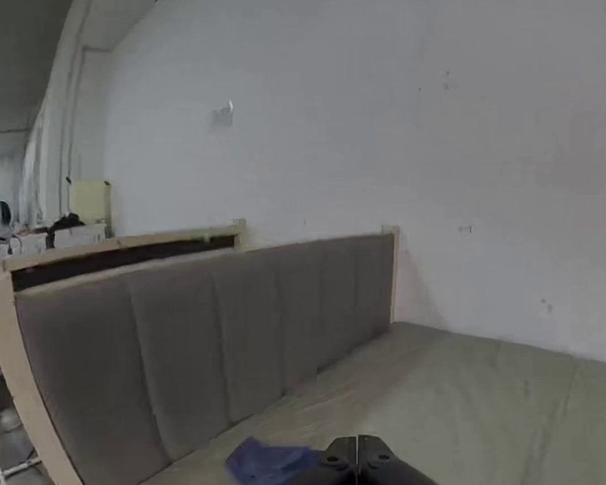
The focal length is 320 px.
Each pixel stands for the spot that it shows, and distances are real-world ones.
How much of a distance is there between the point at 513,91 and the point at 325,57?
830mm

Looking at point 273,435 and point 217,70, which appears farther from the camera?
point 217,70

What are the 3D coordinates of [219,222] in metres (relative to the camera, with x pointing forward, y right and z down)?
(1.892, -0.493, -0.127)

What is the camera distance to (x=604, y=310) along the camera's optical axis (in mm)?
720

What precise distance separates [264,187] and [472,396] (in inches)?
52.18

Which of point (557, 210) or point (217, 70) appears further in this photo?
point (217, 70)

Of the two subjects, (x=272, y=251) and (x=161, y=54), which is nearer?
(x=272, y=251)

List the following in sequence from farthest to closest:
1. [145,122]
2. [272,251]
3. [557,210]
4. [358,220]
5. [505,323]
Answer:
[145,122] → [358,220] → [505,323] → [557,210] → [272,251]

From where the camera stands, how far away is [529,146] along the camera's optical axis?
876 millimetres

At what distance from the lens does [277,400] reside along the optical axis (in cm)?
67.8

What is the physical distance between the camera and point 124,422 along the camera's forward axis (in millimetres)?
401

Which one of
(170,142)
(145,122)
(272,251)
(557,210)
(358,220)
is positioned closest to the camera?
(272,251)

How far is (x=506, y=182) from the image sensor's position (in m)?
0.94

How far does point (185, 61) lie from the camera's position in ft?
6.79

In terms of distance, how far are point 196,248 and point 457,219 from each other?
3.615 ft

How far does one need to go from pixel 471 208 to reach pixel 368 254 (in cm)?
41.7

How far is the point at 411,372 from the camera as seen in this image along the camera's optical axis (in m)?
0.78

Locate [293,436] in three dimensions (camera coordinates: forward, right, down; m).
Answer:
(0.543, -0.029, 0.371)

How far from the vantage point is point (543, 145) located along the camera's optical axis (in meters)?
0.84

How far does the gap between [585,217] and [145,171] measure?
286.7 cm

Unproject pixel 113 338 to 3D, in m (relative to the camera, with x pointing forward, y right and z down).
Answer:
(0.401, -0.277, 0.122)

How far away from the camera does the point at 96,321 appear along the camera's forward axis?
0.38 meters

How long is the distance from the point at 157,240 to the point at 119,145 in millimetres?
2284
